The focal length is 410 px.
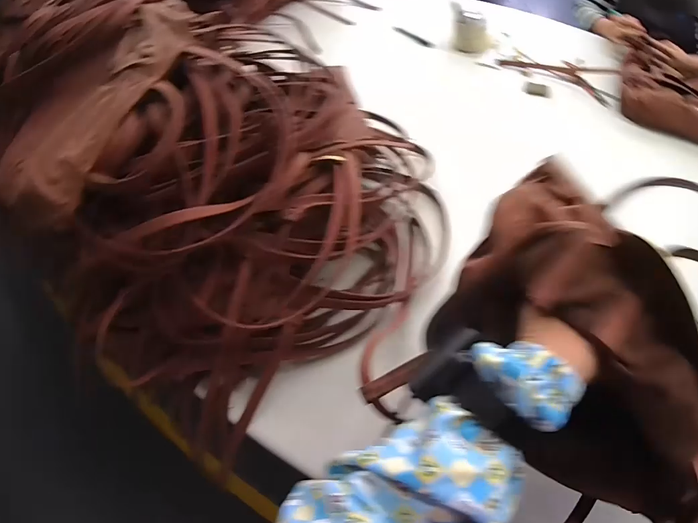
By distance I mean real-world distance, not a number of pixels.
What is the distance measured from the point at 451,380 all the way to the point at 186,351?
1.258ft

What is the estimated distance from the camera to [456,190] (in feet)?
2.099

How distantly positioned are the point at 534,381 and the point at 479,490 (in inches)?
3.20

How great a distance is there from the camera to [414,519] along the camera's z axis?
0.754 ft

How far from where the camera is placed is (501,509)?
0.223 meters

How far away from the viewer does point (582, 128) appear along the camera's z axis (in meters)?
0.683

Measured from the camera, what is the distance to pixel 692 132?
59.5 centimetres

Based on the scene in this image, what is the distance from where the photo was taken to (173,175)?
18.44 inches

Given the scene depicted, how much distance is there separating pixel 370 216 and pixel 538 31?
730 mm

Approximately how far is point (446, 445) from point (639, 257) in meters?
0.207

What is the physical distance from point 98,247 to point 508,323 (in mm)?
506

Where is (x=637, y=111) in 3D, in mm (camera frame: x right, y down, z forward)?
(569, -319, 644)

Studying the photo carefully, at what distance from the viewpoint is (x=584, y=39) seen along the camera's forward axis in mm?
824

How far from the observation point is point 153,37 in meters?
0.500

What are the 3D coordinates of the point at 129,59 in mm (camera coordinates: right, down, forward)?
(-344, -305, 507)

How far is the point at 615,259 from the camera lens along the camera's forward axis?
0.883 ft

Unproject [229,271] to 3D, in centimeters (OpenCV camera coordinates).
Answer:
(-15.8, 1.2, 52.7)
